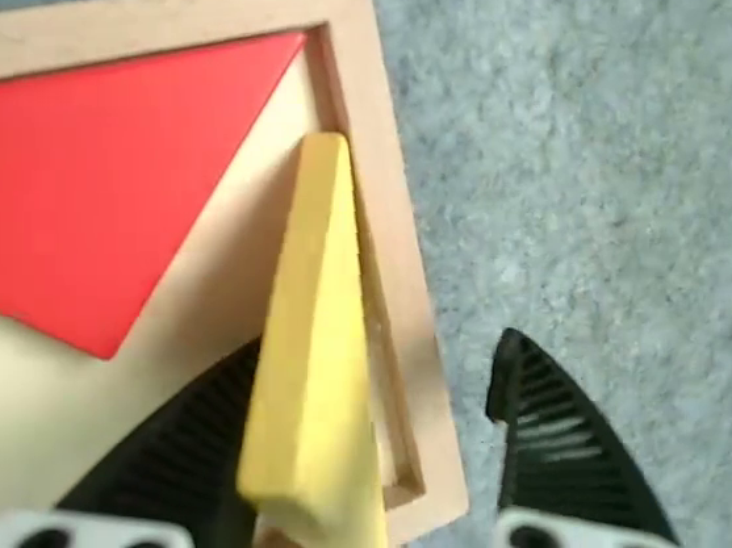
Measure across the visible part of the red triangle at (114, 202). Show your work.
True size ≈ 4.3 cm
Edge pixels: (92, 67), (135, 321)
Apparent size = √((135 - 92)² + (321 - 67)²) = 258 px
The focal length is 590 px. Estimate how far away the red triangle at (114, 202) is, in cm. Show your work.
Depth = focal length × true size / apparent size = 590 × 4.3 / 258 = 9.8 cm
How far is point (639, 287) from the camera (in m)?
0.154
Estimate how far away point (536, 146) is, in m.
0.137
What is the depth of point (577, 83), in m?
0.139
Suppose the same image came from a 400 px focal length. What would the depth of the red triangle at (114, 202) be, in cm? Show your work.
Depth = focal length × true size / apparent size = 400 × 4.3 / 258 = 6.7 cm
